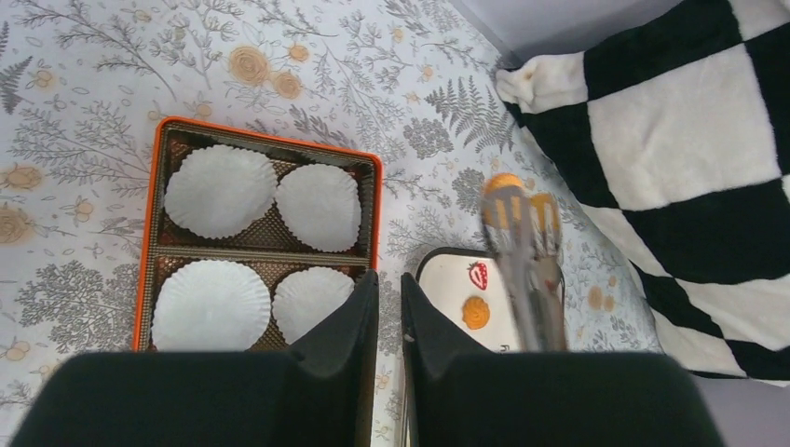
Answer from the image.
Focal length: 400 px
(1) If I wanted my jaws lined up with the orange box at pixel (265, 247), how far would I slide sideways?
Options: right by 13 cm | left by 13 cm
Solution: left by 13 cm
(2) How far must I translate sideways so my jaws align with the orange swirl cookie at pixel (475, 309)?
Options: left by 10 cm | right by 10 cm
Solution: right by 10 cm
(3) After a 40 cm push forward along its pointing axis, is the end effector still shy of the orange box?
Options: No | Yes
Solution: No
